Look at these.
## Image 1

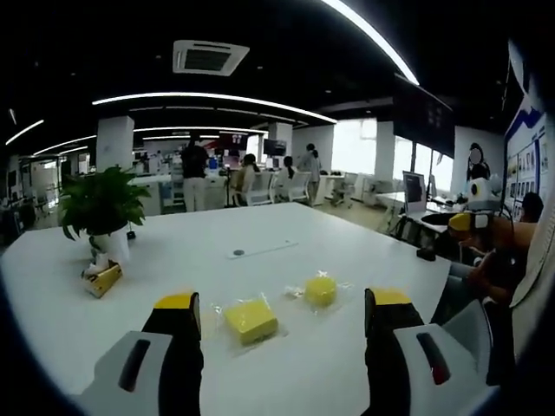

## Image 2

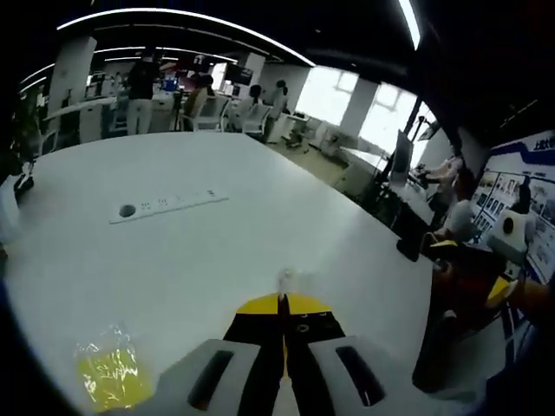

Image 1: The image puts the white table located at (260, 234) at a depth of 0.81 m.
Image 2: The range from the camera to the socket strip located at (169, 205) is 0.35 m.
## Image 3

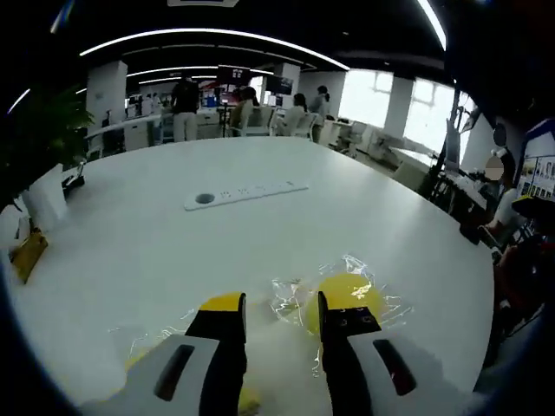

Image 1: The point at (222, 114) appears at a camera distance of 5.55 m.
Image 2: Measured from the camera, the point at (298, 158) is 3.94 m away.
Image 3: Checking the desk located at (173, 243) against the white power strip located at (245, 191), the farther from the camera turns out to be the white power strip.
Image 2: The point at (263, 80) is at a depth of 5.77 m.
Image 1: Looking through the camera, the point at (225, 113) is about 5.44 m away.
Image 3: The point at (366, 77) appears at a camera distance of 4.06 m.
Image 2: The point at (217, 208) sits 0.40 m from the camera.
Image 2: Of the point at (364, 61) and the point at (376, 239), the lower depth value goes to the point at (376, 239).
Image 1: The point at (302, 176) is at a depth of 3.37 m.
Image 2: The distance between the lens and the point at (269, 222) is 0.42 m.
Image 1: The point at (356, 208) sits 4.74 m from the camera.
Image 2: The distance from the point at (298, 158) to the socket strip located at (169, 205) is 3.81 m.
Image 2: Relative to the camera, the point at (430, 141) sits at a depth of 3.07 m.
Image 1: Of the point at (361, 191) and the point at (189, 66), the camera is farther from the point at (361, 191).
